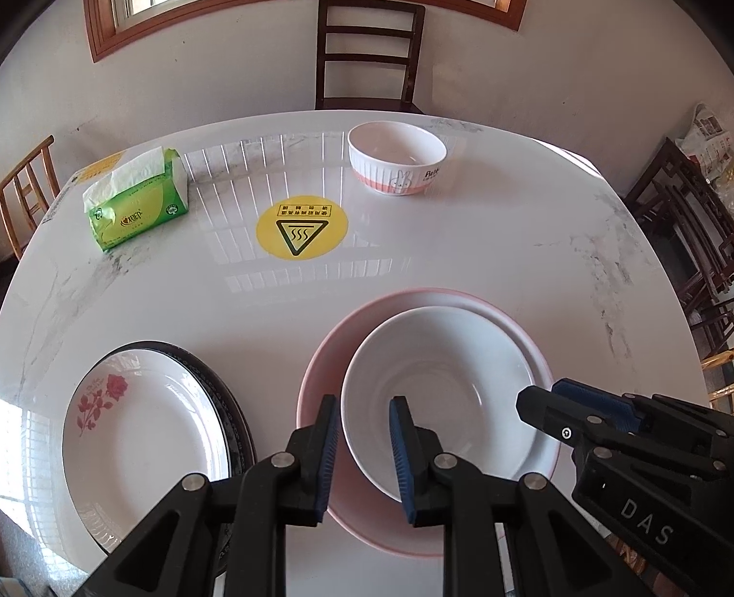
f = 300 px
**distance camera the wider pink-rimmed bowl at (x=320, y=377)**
It's roughly 14.1 centimetres from the lens.

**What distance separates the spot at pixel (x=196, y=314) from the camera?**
24.3 centimetres from the camera.

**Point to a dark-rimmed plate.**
(x=223, y=392)

